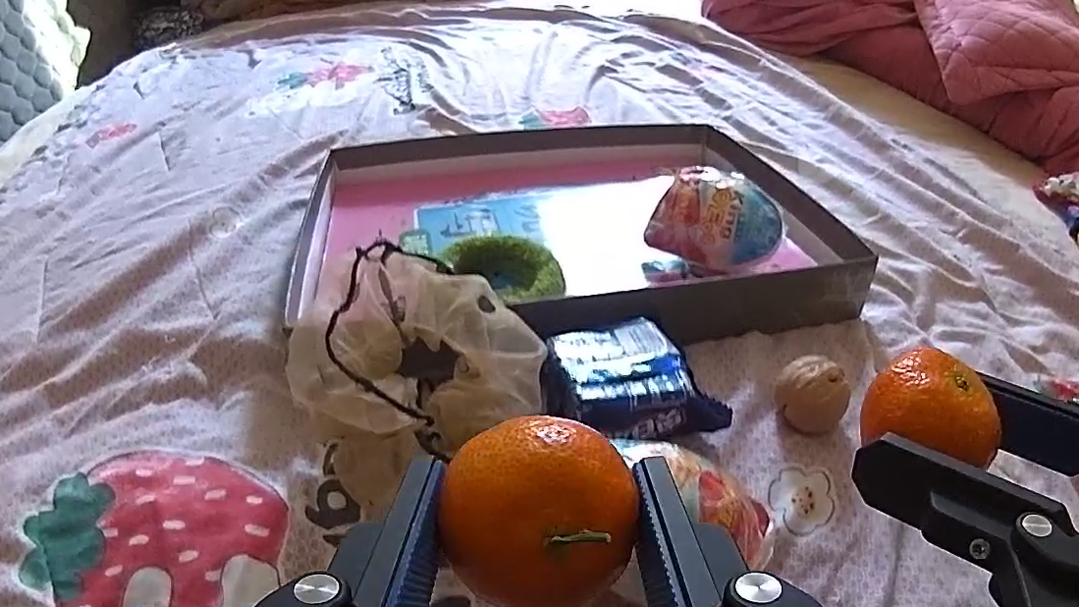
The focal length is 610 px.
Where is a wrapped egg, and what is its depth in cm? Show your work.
Pixel: (710, 227)
Opposite edges: (662, 196), (777, 247)
Apparent size = √((777 - 662)² + (247 - 196)²) = 126 px
True size ≈ 6.8 cm
Distance = focal length · true size / apparent size = 610 · 6.8 / 126 = 32.9 cm
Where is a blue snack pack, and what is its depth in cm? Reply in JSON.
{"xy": [629, 374], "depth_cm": 22.7}
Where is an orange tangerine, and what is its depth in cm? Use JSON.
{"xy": [540, 514], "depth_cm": 9.8}
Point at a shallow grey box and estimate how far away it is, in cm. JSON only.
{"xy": [750, 294], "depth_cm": 27.9}
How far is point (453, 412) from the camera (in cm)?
20.3
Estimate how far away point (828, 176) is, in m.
0.444
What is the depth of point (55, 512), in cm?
17.3
